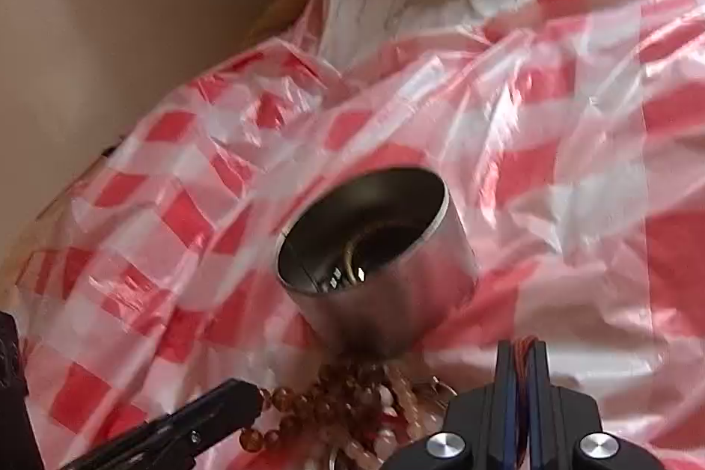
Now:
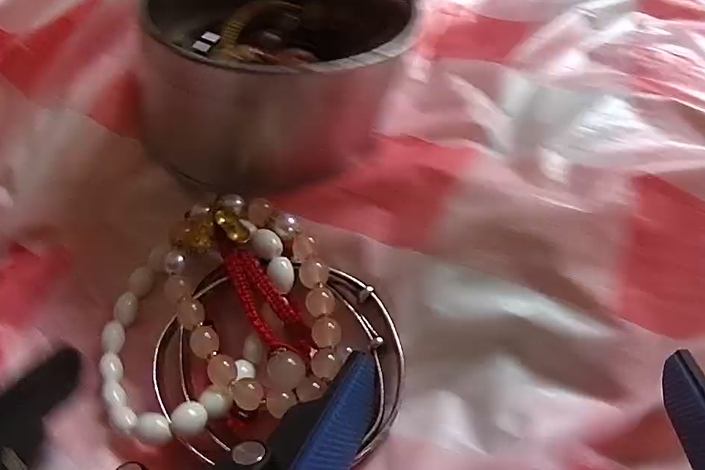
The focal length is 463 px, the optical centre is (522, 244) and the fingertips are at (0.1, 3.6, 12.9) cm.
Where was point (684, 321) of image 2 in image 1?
out of view
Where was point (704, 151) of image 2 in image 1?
out of view
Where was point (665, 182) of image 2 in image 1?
[677, 212]
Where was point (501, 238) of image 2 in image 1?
[556, 315]
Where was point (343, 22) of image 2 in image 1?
[421, 216]
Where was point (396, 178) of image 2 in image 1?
[484, 303]
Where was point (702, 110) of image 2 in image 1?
[700, 130]
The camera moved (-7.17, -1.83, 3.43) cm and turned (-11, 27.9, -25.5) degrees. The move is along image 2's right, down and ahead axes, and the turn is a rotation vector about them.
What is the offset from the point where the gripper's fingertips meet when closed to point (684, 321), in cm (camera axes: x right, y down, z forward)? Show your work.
In image 1: out of view, so can't triangulate
Estimated depth ≈ 14.0 cm
Right of the camera ≈ 5.2 cm
Down from the camera ≈ 2.5 cm
Offset = (right, down, depth) − fingertips = (5.2, 2.5, 14.0) − (0.1, 3.6, 12.9) = (5.1, -1.1, 1.1) cm
Between the fingers? no
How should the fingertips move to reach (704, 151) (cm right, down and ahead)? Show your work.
In image 1: out of view, so can't triangulate
Estimated depth ≈ 17.5 cm
Right of the camera ≈ 7.4 cm
Down from the camera ≈ -3.8 cm
Offset = (right, down, depth) − fingertips = (7.4, -3.8, 17.5) − (0.1, 3.6, 12.9) = (7.3, -7.4, 4.6) cm
Between the fingers? no
